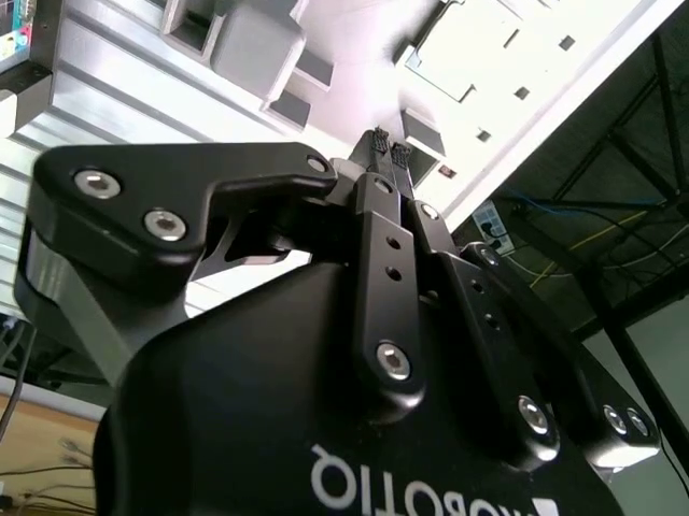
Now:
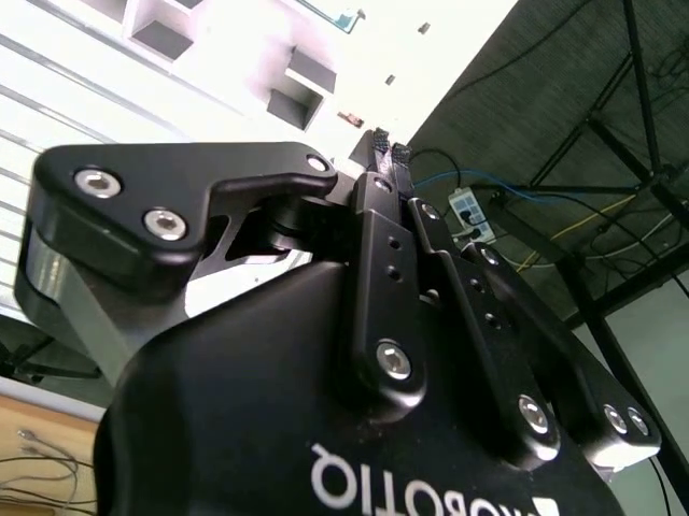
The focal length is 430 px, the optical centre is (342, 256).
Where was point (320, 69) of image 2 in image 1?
[425, 129]
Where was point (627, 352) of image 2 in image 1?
[648, 362]
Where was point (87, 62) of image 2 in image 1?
[201, 118]
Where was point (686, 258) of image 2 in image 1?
out of view
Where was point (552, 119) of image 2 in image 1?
[574, 135]
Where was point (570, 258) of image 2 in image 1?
[587, 268]
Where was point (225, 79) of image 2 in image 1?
[331, 134]
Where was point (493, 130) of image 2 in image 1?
hidden
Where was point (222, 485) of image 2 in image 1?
on the gripper
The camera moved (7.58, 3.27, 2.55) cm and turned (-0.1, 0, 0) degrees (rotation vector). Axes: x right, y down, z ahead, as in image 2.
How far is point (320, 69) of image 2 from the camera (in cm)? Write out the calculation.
Match in image 1: (425, 129)
Lens distortion: small
Corrected for the turn = (425, 129) rotated by (0.1, 0, 0) degrees = (425, 128)
Disparity in x = 425 − 320 = 105 px
Pixels from centre = 425 − 342 = 83 px
Depth = (focal length × move right − pixels from centre × move ahead) / disparity = (430 × 7.58 − 83 × 2.55) / 105 = (3259.4 − 211.65) / 105 = 3047.75 / 105 = 29.0 cm
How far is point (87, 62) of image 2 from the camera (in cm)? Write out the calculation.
Match in image 1: (201, 118)
Lens distortion: small
Corrected for the turn = (201, 118) rotated by (0.1, 0, 0) degrees = (201, 117)
Disparity in x = 201 − 87 = 114 px
Pixels from centre = 201 − 342 = -141 px
Depth = (focal length × move right − pixels from centre × move ahead) / disparity = (430 × 7.58 − (-141) × 2.55) / 114 = (3259.4 − (-359.55)) / 114 = 3618.95 / 114 = 31.7 cm
